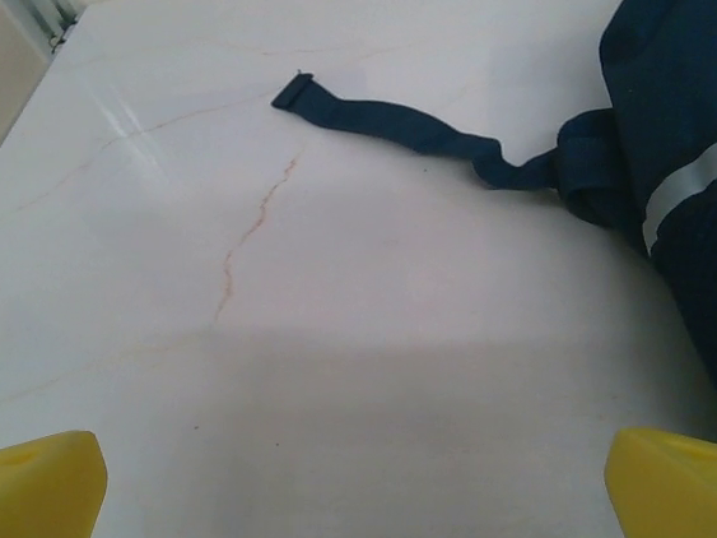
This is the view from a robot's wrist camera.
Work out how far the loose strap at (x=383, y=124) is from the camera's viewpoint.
24.9 centimeters or so.

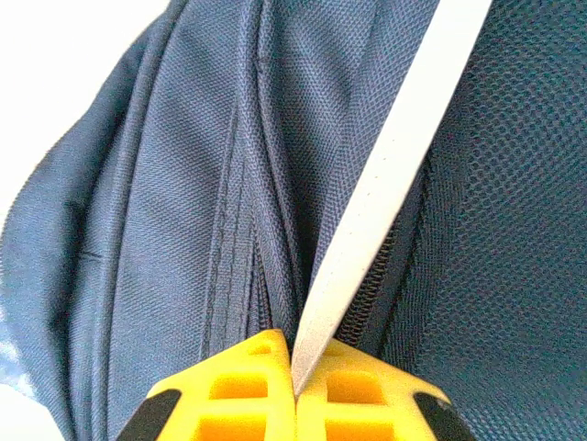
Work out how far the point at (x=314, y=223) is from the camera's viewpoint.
10.3 centimeters or so.

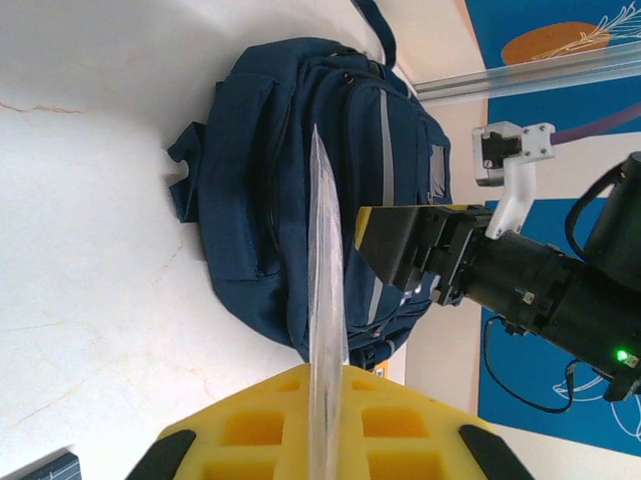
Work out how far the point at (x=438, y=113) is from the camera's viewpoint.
82.7 centimeters or so.

